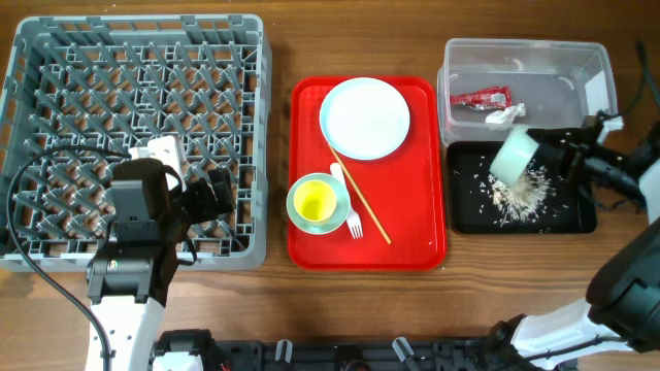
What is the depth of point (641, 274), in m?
0.458
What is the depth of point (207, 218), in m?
0.676
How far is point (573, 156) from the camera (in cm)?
72.1
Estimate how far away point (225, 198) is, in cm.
68.3
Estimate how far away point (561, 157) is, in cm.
73.9
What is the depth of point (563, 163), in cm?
74.3
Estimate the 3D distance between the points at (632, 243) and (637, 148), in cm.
23.5
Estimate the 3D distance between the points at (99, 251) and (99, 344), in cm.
10.2
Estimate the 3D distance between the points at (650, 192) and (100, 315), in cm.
65.9
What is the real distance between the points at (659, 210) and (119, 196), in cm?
61.4
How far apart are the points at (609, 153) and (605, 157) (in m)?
0.011
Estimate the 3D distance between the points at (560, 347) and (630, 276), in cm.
17.6
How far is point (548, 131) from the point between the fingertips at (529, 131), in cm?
2.9
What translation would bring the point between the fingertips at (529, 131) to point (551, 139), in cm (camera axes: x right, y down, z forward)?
3.3, 1.5, -0.8
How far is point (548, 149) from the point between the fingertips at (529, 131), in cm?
5.1
